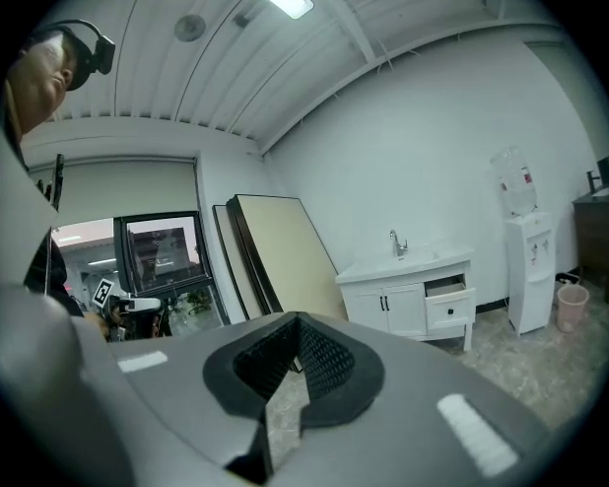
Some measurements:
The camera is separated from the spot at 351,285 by 121 centimeters.
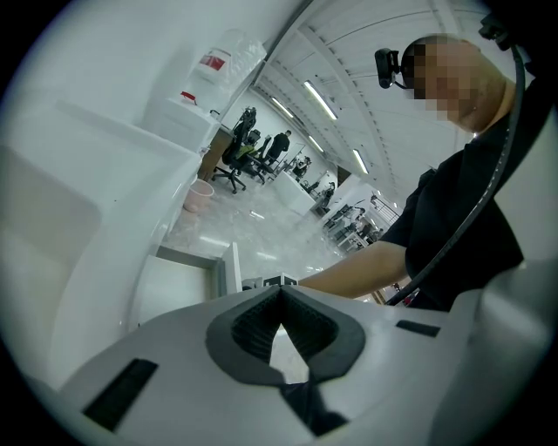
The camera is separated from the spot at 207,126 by 51 centimeters.
